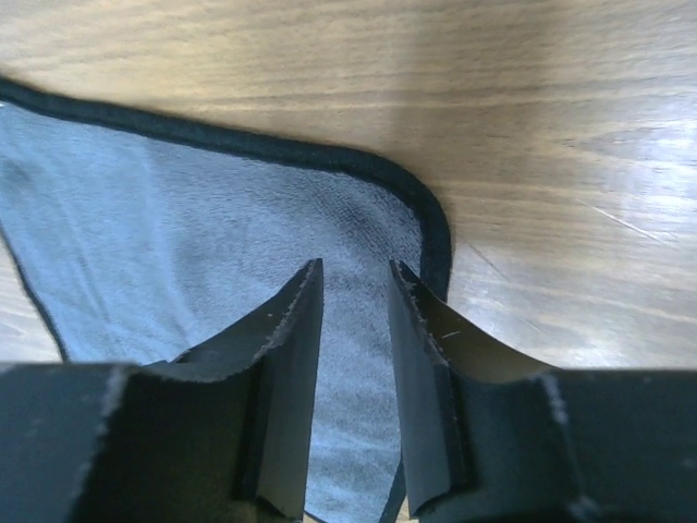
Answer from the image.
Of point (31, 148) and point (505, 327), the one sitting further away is point (31, 148).
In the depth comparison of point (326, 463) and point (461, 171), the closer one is point (461, 171).
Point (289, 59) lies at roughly 17 cm from the camera.
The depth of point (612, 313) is 16 cm.
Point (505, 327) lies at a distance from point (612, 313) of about 4 cm.
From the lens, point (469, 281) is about 17 cm away.
